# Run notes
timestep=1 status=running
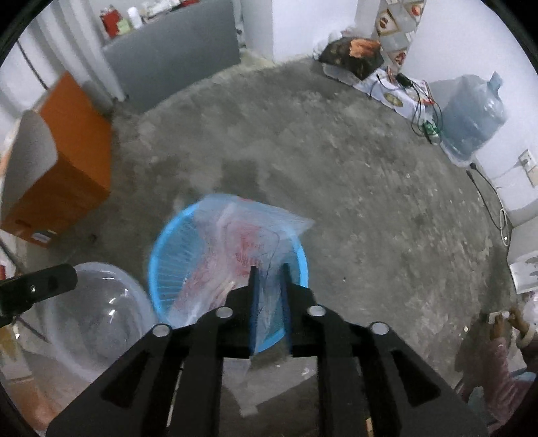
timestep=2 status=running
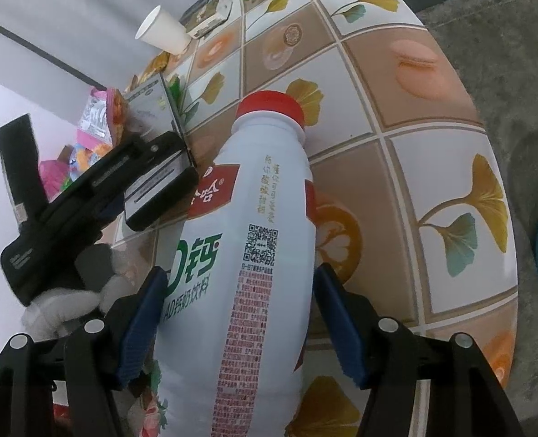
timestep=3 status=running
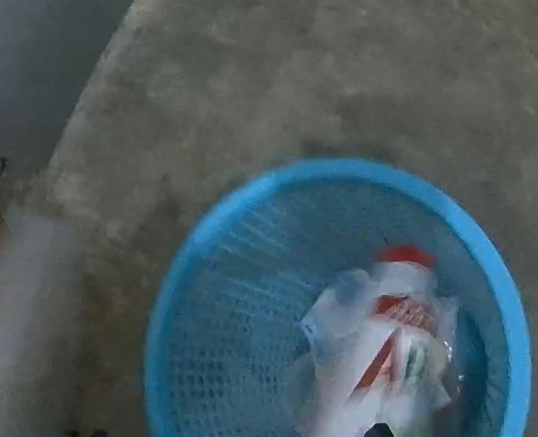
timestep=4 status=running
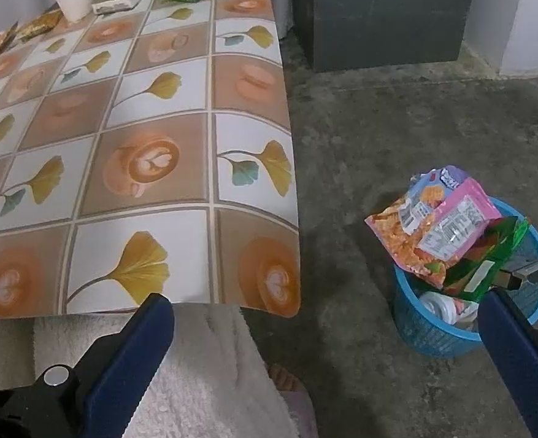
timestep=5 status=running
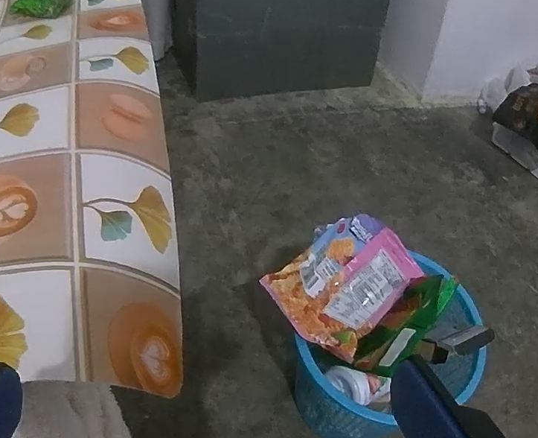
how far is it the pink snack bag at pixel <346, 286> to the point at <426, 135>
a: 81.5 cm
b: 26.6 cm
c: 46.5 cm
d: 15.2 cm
a
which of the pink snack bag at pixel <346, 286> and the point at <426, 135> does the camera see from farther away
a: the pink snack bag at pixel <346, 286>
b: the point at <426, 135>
b
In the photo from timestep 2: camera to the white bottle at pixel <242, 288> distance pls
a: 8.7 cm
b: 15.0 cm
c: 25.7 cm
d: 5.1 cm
a
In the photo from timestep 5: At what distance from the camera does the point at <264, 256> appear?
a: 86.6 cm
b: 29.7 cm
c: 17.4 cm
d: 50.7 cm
a
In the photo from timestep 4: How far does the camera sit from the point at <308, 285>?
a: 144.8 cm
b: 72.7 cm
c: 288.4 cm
b
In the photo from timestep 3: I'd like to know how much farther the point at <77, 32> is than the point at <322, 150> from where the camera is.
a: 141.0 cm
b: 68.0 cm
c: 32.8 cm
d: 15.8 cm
c
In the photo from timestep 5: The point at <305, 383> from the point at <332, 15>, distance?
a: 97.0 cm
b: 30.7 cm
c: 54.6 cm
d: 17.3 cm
a
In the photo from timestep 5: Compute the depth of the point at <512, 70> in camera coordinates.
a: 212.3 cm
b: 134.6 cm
b
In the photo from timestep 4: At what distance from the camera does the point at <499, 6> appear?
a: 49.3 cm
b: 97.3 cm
b
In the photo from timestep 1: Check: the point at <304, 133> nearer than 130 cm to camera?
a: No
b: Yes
b
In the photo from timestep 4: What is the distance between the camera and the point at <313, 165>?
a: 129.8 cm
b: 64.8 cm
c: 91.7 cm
c
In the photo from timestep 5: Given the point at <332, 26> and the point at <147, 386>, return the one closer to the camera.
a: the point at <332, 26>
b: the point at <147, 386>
b
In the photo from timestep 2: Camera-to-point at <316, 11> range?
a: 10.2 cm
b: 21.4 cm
b
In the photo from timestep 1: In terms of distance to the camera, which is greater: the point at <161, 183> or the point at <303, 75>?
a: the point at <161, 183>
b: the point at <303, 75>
b
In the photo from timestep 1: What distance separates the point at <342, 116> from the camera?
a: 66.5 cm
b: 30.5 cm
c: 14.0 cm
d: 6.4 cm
a
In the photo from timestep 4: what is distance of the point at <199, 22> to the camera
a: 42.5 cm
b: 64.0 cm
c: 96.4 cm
a
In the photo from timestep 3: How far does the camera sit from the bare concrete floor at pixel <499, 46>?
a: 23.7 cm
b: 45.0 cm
b
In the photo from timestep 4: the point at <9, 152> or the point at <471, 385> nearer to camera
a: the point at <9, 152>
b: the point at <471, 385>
a
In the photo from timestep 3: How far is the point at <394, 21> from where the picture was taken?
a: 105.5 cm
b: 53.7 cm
b
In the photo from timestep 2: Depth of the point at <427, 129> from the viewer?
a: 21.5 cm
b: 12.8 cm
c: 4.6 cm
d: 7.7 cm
b
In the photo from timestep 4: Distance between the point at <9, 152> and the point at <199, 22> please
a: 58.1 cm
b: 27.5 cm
b
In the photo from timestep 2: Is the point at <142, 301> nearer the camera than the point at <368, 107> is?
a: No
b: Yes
b
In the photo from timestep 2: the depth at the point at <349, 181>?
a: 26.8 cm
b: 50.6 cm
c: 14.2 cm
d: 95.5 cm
c
